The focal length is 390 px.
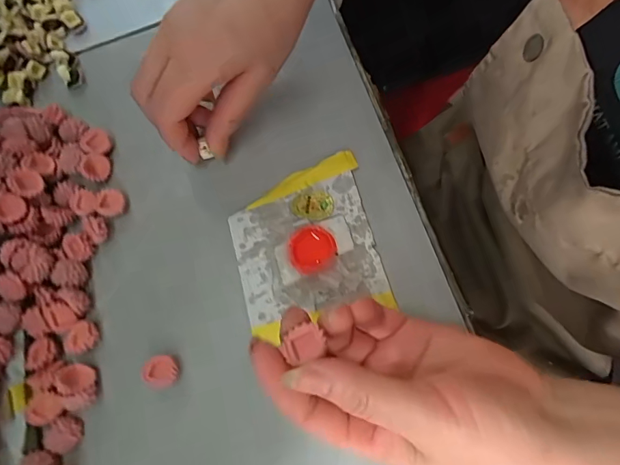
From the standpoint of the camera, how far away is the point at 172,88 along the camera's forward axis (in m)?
0.23

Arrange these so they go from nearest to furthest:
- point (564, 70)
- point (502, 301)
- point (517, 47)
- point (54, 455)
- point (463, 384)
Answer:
point (463, 384) < point (564, 70) < point (517, 47) < point (54, 455) < point (502, 301)

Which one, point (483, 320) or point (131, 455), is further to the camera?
point (483, 320)

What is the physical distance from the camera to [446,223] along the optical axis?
340mm

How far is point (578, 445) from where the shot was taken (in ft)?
0.52

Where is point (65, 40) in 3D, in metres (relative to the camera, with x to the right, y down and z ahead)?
(-0.198, -0.157, 0.347)

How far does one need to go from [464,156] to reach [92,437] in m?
0.35

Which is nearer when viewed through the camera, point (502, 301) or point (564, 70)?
point (564, 70)

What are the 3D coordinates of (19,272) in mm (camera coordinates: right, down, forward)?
(-180, 26, 262)

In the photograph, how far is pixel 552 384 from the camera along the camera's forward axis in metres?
0.18

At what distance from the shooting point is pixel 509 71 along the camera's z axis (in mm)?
225

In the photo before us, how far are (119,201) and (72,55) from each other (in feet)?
0.47

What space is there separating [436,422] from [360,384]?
3.4 cm

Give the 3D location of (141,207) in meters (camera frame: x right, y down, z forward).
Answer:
(-0.118, -0.017, 0.291)

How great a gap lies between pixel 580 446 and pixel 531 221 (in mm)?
111

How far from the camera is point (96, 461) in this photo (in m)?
0.24

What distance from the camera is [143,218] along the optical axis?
0.936ft

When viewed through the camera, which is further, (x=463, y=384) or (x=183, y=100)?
(x=183, y=100)

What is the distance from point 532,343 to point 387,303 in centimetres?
17.0

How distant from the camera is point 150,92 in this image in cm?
24.0

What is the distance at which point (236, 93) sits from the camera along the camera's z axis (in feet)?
0.83

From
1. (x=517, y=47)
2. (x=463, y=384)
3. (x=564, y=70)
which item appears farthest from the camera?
(x=517, y=47)

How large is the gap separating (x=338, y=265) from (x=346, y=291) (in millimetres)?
17
